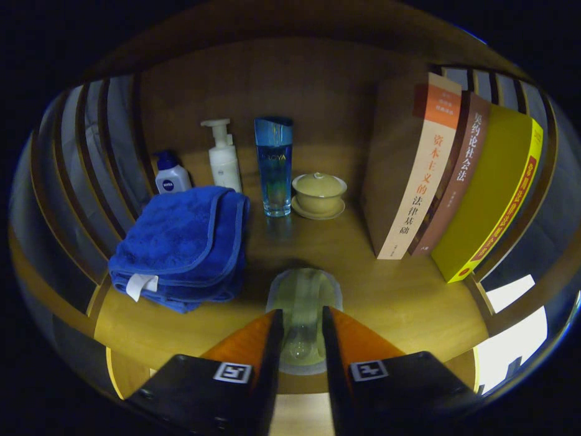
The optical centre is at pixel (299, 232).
**Question:** Give the 3D coordinates of the tall blue bottle relative to the camera origin, in millimetres, with the axis convention x right, y down, z forward.
**Answer:** [-33, -152, 222]

